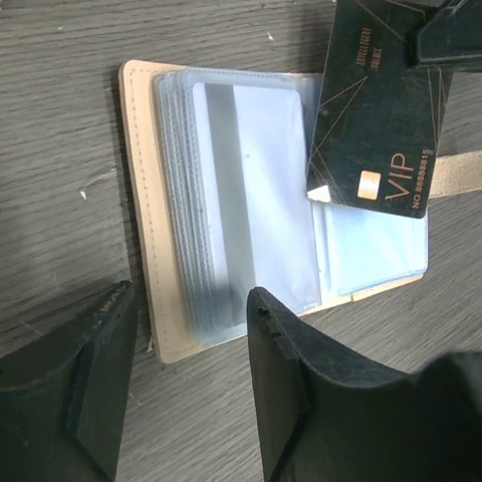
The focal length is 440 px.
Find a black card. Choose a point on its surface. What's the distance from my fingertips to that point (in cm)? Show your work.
Where the fingertips would meet: pixel (189, 295), depth ≈ 14.9 cm
Black card: pixel (382, 109), depth ≈ 17.5 cm
Ahead = object depth - fingertip depth = 17.5 - 14.9 = 2.6 cm
Right of the fingertips ≈ 7.7 cm
Down from the fingertips ≈ -7.2 cm
Total distance = √(ahead² + right² + down²) = √(2.6² + 7.7² + (-7.2)²) = 10.9 cm
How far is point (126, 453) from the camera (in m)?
0.153
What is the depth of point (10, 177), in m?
0.132
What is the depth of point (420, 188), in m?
0.175
